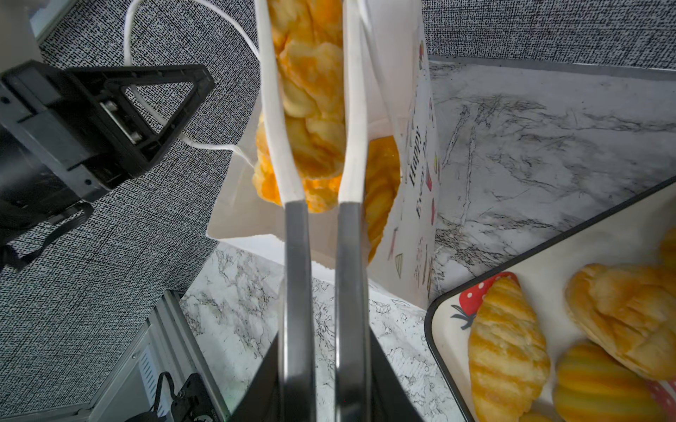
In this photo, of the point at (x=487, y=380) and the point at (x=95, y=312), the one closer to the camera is the point at (x=487, y=380).
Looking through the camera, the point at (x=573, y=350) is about 23.3 cm away.
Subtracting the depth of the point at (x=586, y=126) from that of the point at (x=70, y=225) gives -15.3 cm.
